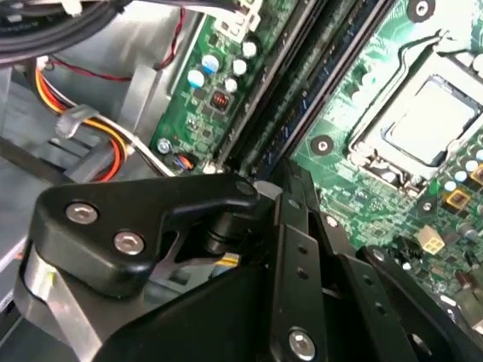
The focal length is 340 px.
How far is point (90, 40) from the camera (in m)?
0.171
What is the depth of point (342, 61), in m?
0.148
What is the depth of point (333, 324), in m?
0.083
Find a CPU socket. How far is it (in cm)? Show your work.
Position in the image: (435, 102)
Endpoints: (387, 183), (460, 61)
Size in pixels = √((460 - 387)² + (183 - 61)²) = 142 px
Real size ≈ 6.9 cm
Distance = focal length × real size / size in pixels = 340 × 6.9 / 142 = 16.5 cm
